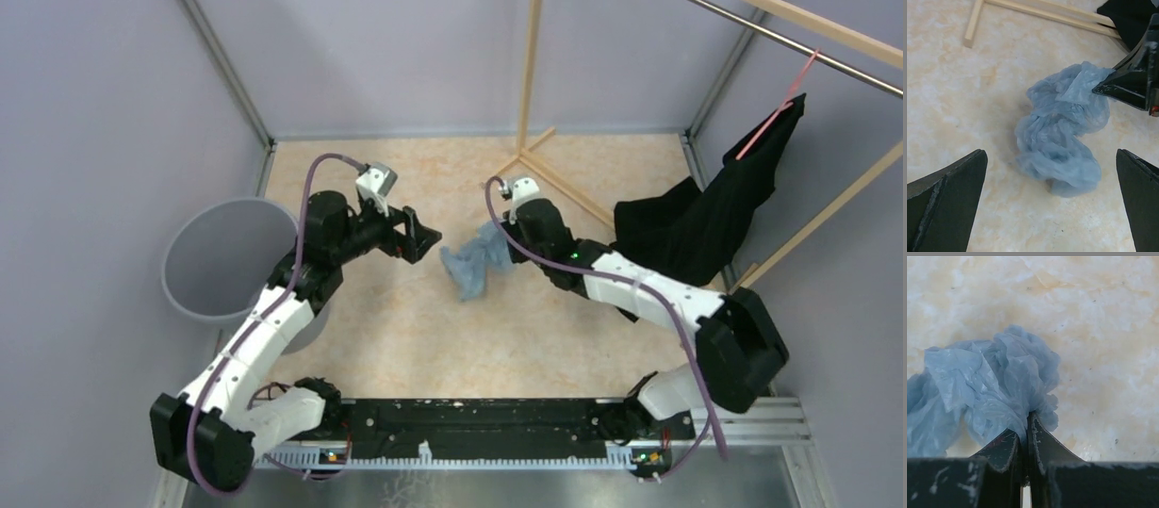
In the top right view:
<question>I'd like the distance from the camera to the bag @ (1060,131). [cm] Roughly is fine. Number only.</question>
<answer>32</answer>
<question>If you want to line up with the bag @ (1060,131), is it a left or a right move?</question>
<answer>right</answer>
